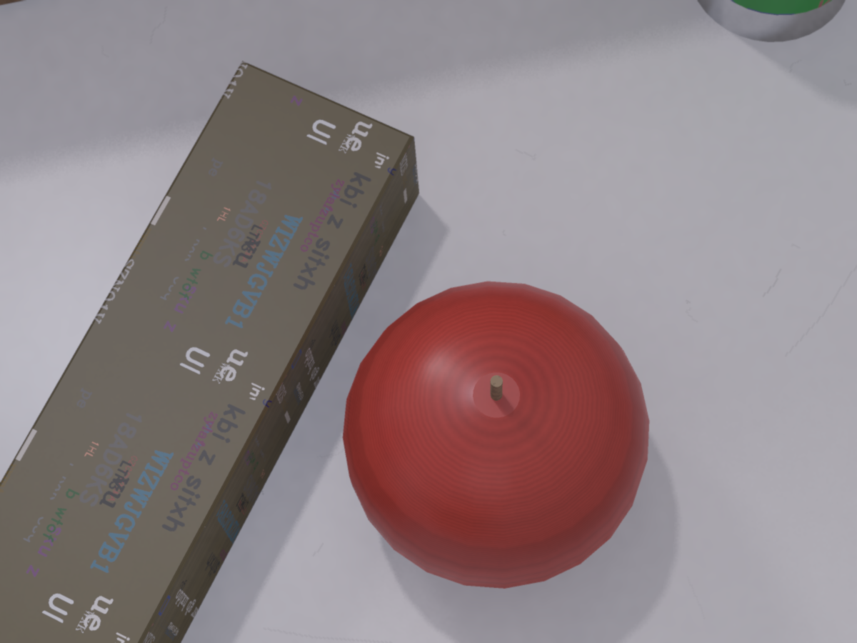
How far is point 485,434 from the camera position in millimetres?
391

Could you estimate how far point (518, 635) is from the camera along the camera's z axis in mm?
440

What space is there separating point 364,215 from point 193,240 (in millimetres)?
40

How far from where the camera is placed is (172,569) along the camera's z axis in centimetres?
41.1

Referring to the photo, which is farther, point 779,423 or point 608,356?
point 779,423

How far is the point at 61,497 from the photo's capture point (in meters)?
0.417

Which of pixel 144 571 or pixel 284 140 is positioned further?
pixel 284 140

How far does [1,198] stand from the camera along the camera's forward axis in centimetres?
48.0

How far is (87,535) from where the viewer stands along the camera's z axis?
414 millimetres

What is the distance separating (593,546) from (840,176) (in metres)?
0.127

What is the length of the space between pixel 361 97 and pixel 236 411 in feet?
0.342

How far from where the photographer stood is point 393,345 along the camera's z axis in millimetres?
408

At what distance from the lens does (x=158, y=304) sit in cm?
43.0

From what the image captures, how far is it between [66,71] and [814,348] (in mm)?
205

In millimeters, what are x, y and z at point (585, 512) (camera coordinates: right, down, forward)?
(33, 41, 399)

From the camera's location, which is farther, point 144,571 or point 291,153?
point 291,153

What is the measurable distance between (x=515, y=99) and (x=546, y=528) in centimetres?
13.4

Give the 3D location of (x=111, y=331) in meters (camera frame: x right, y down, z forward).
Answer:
(-0.072, 0.002, 0.429)

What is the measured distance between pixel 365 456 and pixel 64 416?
0.232 feet

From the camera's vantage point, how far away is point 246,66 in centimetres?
44.9

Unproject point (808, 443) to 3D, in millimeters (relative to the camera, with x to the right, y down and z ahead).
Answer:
(92, 29, 453)
